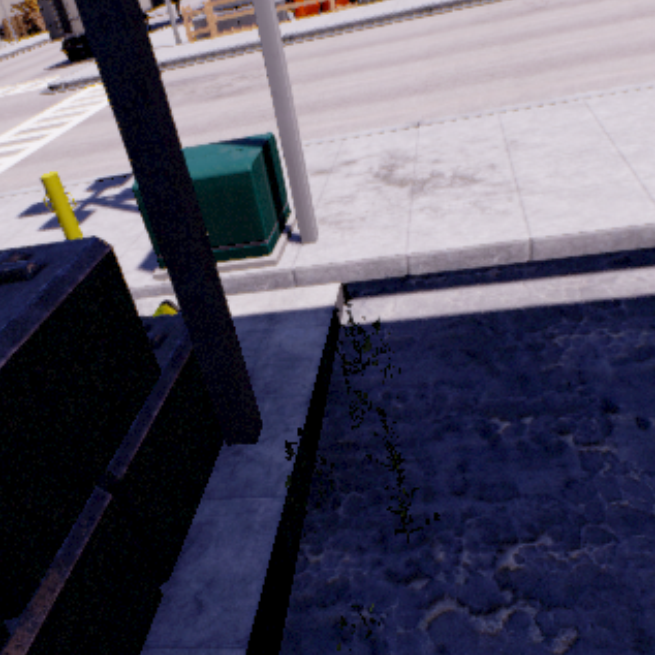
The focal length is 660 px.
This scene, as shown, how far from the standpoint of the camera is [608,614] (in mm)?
3871

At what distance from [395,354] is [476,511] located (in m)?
2.20

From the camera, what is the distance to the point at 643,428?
5.17 meters

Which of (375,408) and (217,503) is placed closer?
(217,503)

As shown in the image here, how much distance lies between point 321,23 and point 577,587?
26.4 m

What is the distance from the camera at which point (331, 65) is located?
2039 centimetres

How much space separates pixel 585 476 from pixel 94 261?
3701mm

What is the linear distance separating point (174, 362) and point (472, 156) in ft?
21.3

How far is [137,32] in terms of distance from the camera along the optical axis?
3.96m

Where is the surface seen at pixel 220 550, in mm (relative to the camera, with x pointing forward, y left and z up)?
(4180, 711, -1487)

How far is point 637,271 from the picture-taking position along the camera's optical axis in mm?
7067

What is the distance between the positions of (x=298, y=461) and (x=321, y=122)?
424 inches

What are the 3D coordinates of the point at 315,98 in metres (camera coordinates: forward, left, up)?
(16.81, 0.31, 5.19)

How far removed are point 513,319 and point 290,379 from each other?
2.39 meters

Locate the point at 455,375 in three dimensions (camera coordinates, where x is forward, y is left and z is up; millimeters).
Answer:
(6180, -1186, -476)

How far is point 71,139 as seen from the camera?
18.6 metres

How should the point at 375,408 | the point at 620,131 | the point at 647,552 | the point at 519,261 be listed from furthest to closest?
the point at 620,131
the point at 519,261
the point at 375,408
the point at 647,552

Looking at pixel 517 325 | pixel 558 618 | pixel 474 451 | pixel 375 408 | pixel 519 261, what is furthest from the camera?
pixel 519 261

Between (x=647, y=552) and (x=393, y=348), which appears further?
(x=393, y=348)

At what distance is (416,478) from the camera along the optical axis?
5.15 metres

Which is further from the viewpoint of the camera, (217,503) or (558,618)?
(217,503)

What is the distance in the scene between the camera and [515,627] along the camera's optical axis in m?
3.90

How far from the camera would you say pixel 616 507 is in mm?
4565
